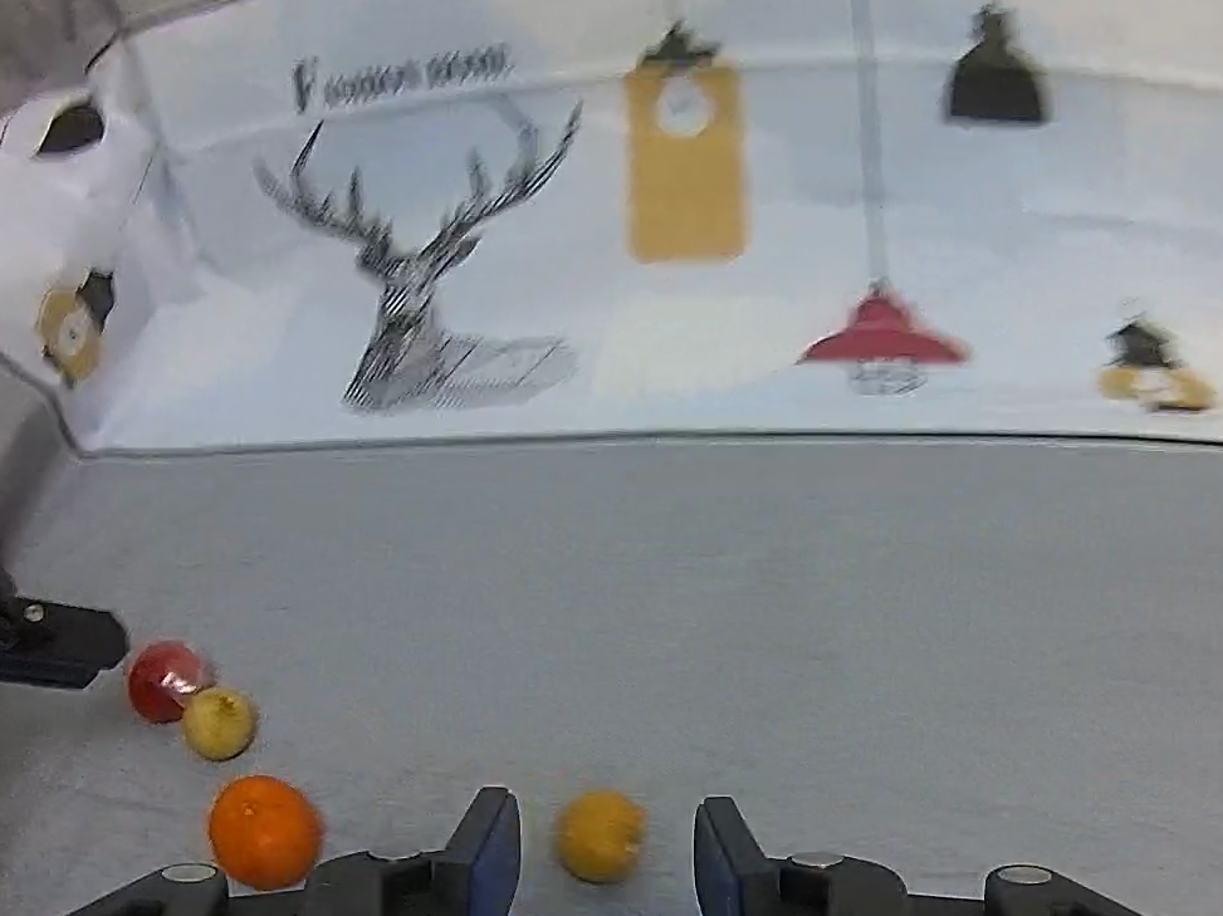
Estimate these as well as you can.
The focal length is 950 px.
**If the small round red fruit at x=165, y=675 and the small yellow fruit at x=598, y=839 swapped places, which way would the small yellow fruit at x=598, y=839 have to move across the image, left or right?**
left

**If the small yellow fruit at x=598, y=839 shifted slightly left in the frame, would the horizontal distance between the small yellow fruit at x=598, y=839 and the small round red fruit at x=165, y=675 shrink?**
yes

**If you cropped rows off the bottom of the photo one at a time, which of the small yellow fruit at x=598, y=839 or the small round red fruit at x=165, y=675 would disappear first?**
the small yellow fruit

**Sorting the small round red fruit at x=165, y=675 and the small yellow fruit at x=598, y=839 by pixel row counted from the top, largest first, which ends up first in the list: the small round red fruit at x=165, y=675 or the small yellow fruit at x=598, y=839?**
the small yellow fruit

